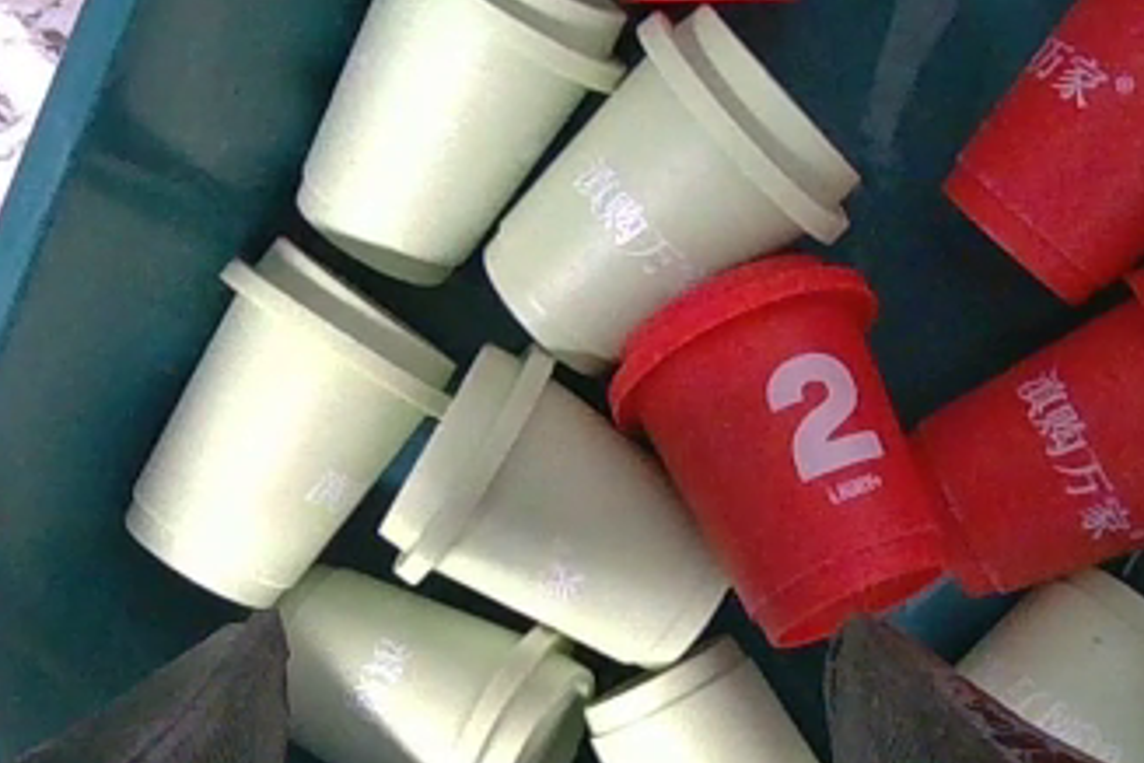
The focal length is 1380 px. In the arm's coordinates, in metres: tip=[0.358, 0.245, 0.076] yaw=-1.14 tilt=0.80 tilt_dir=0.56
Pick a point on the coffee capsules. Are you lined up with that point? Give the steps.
Coffee capsules: pixel (505, 491)
Going straight down, the gripper lands at: (569, 609)
Error right in the image ≈ -0.008 m
Error up in the image ≈ 0.017 m
Image right, in the arm's axes = (cos(yaw), sin(yaw)) = (cos(-1.14), sin(-1.14)) = (0.418, -0.909)
Image up, in the arm's axes = (-sin(yaw), cos(yaw)) = (0.909, 0.418)
Move = error right × image right + error up × image up = -0.008 × (0.418, -0.909) + 0.017 × (0.909, 0.418) = (0.012, 0.014) m
New position = tip + move = (0.358, 0.245) + (0.012, 0.014) = (0.370, 0.259) m
Distance to move = √(0.012² + 0.014²) = 0.018 m
Lined up (within 0.02 m)? 0.018 < 0.02, so yes
